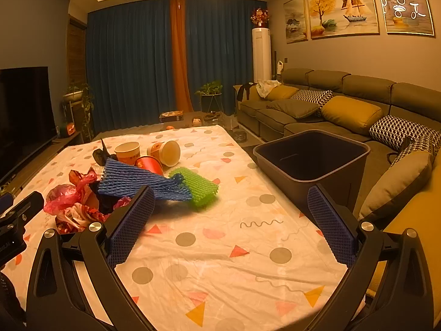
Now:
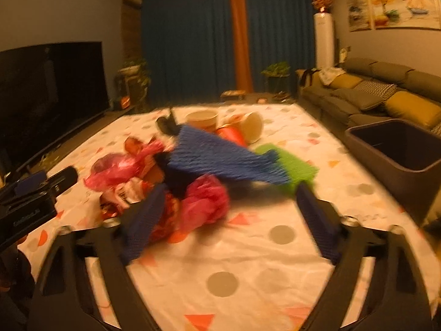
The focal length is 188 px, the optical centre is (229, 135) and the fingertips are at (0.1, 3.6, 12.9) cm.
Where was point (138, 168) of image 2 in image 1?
[79, 195]
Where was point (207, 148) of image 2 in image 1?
[126, 177]
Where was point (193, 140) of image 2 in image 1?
[116, 171]
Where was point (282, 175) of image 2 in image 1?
[186, 193]
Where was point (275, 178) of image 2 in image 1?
[180, 196]
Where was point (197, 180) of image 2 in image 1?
[119, 202]
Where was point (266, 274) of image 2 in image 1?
[172, 268]
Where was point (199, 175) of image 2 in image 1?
[120, 198]
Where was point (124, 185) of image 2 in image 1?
[70, 209]
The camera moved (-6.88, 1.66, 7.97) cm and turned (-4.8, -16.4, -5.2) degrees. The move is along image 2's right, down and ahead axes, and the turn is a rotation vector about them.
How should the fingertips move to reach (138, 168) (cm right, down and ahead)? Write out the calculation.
Same point in image 1: (79, 195)
Lens distortion: too large to triangulate
Depth ~ 24.3 cm
Right of the camera ~ -13.1 cm
Down from the camera ~ 4.8 cm
From the fingertips = (right, down, depth) - fingertips = (-13.1, 4.8, 24.3) - (0.1, 3.6, 12.9) = (-13.2, 1.2, 11.4) cm
If I closed now, would that point be between the fingertips? no
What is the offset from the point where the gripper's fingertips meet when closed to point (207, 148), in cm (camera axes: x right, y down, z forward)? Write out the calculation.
Same point in image 1: (126, 177)
Lens distortion: too large to triangulate
Depth ~ 26.3 cm
Right of the camera = (x - centre x) * depth / focal length = (207 - 229) * 26.3 / 188 = -3.1 cm
Down from the camera = (y - centre y) * depth / focal length = (148 - 135) * 26.3 / 188 = 1.8 cm
From the fingertips = (right, down, depth) - fingertips = (-3.1, 1.8, 26.3) - (0.1, 3.6, 12.9) = (-3.2, -1.8, 13.4) cm
If I closed now, would that point be between the fingertips? no
